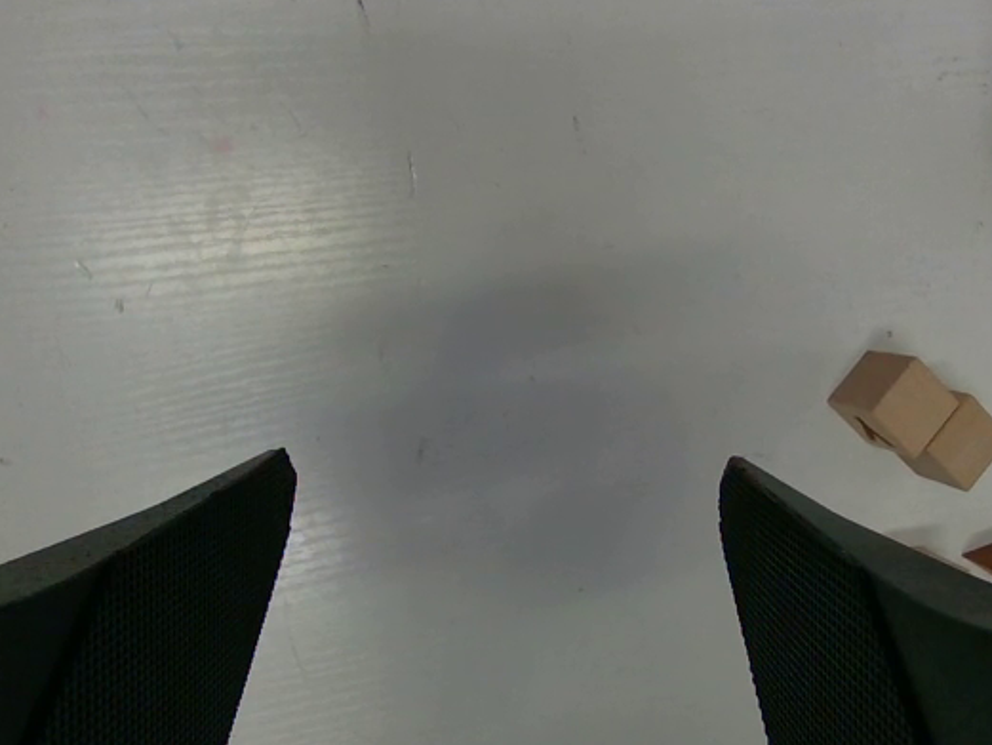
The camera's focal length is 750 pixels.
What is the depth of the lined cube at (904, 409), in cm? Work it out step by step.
Actual size: about 4.2 cm
Edges: (853, 367), (935, 435)
Size in the image = sqrt((935 - 853)^2 + (435 - 367)^2) = 107 px
Depth = focal length * actual size / size in the image = 750 * 4.2 / 107 = 29.4 cm
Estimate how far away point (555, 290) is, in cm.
28.6
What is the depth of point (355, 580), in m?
0.283
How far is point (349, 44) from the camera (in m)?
0.259
